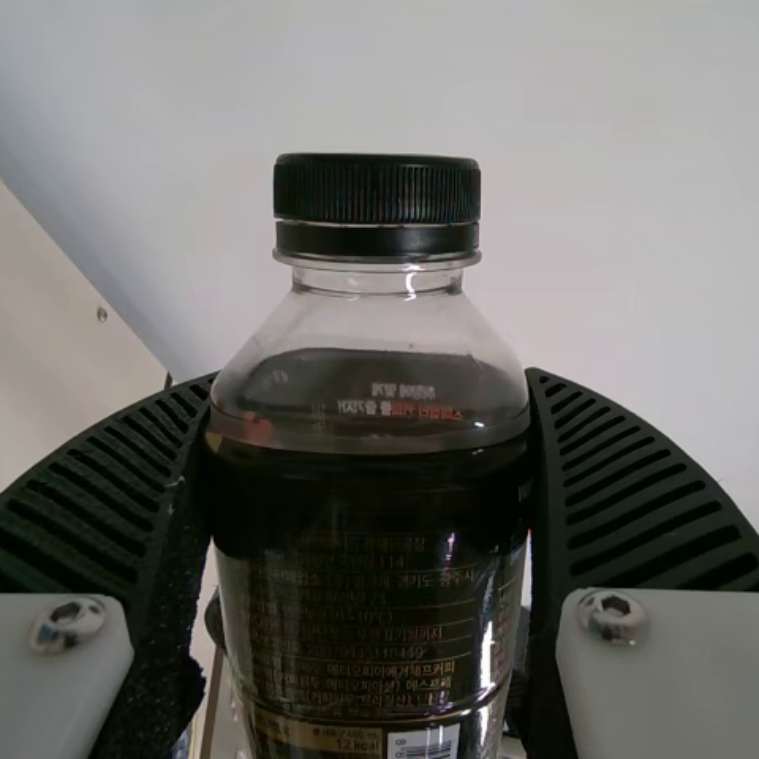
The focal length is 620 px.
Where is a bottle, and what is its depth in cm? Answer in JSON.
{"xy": [367, 473], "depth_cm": 9.4}
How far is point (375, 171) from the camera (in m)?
0.097
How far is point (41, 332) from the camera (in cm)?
55.6
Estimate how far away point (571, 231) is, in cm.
56.5
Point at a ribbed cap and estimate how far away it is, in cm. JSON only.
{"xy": [329, 188], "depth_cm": 9.9}
